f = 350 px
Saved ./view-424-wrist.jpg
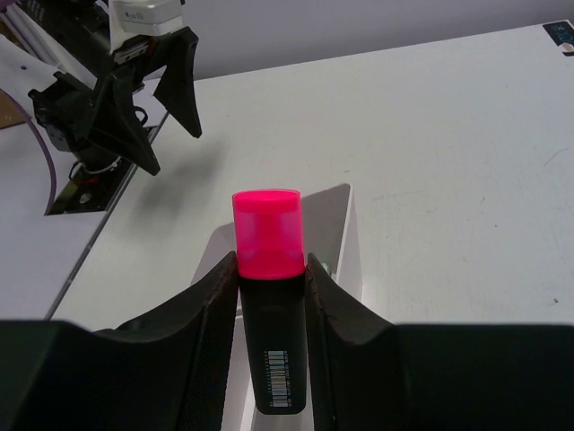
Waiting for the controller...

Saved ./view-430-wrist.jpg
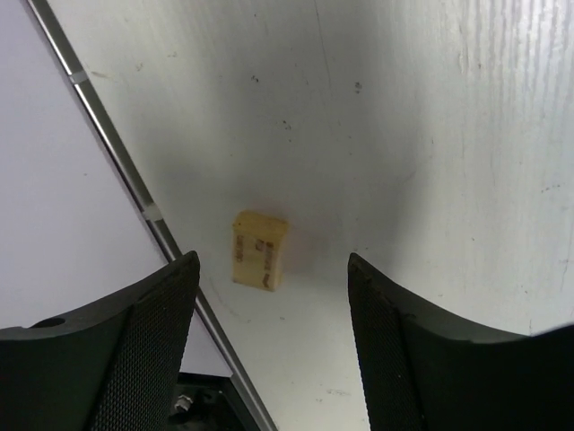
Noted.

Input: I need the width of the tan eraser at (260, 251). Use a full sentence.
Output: For the tan eraser at (260, 251), the width is 21 mm.
